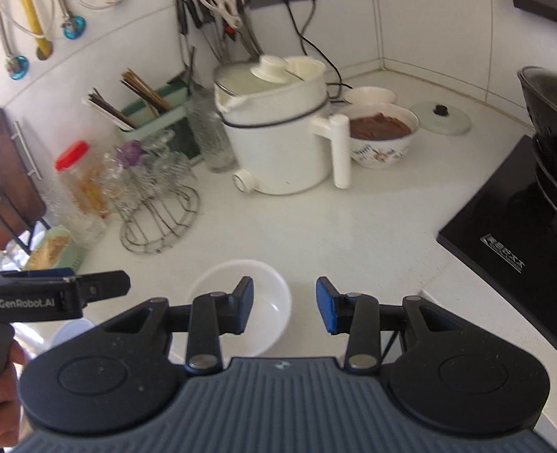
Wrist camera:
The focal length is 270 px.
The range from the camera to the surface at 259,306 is 12.1 inches.
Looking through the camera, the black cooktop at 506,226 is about 11.3 inches away.
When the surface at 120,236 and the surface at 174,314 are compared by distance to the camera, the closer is the surface at 174,314.
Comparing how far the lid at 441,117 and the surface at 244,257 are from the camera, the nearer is the surface at 244,257.
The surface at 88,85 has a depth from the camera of 16.8 inches.
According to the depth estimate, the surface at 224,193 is 18.7 inches from the camera.
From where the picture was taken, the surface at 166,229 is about 17.4 inches away.
